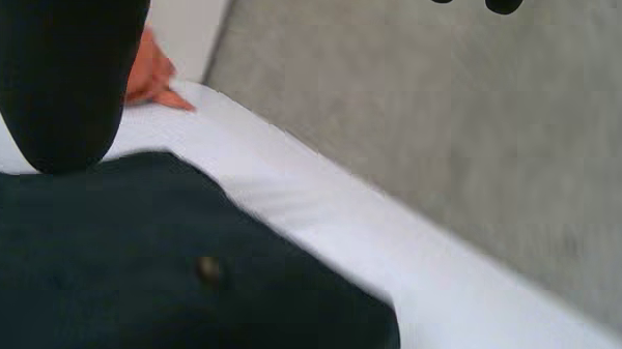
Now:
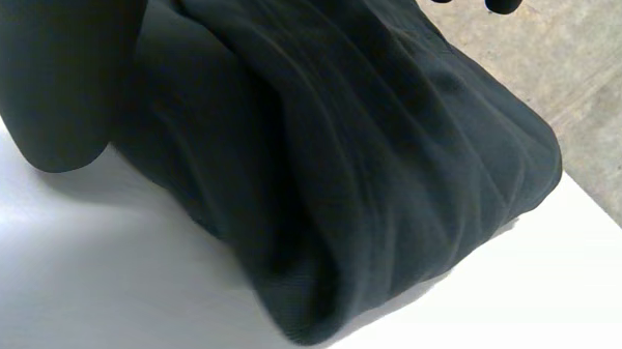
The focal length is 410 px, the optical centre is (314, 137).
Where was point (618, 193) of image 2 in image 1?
[500, 241]
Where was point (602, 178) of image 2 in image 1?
[482, 231]
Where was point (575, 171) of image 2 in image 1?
[459, 231]
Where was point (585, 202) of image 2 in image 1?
[471, 268]
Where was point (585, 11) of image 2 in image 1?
[411, 85]
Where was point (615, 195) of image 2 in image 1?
[498, 243]
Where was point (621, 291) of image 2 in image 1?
out of view
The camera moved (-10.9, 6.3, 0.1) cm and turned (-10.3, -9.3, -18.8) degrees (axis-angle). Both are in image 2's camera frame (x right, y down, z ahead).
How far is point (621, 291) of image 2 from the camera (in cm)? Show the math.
In image 1: out of view, so can't triangulate
Depth by eye ≈ 30.4 cm
